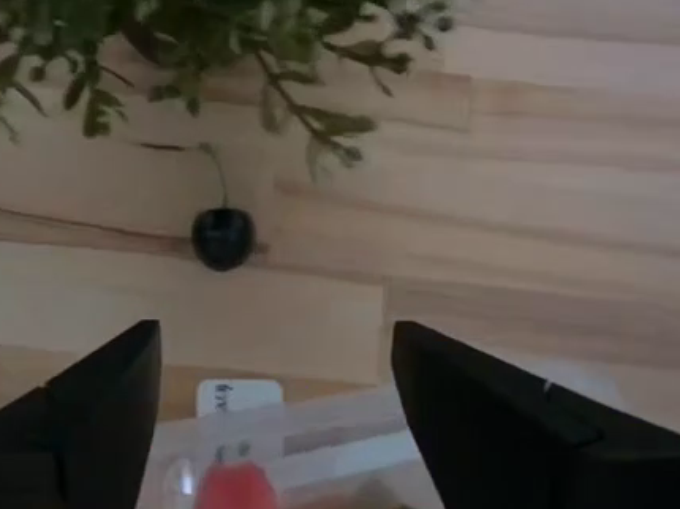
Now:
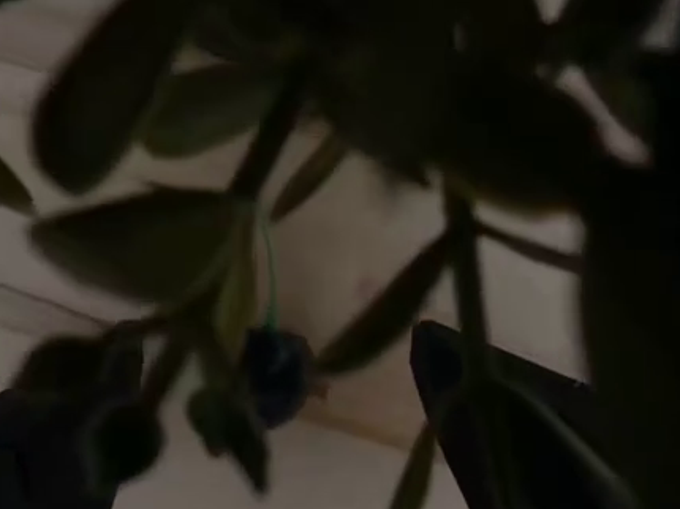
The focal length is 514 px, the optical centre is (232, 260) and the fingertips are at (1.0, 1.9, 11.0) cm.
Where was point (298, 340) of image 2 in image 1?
[246, 214]
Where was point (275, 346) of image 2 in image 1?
[231, 220]
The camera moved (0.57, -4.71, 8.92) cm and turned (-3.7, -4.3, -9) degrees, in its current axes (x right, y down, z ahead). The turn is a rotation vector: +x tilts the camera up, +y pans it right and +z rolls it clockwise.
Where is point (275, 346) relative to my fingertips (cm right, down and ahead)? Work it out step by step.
Match in image 1: (231, 220)
Lens distortion: small
Without the rotation = (231, 220) rotated by (3.7, 4.3, 9) degrees = (279, 190)
Shift in y = 190 - 346 = -156 px
Pixels from centre = 190 - 260 = -70 px
Depth = (focal length · move down - pixels from centre · move ahead) / shift = (514 · (-4.71) - (-70) · 8.92) / (-156) = (-2420.94 - (-624.4)) / (-156) = -1796.54 / (-156) = 11.5 cm
Right of the camera = (x - centre x) · depth / focal length = (275 - 232) · 11.5 / 514 = 1.0 cm
Down from the camera = (y - centre y) · depth / focal length = (346 - 260) · 11.5 / 514 = 1.9 cm
Offset = (right, down, depth) - fingertips = (1.0, 1.9, 11.5) - (1.0, 1.9, 11.0) = (0.0, 0.0, 0.5) cm
Between the fingers? maybe
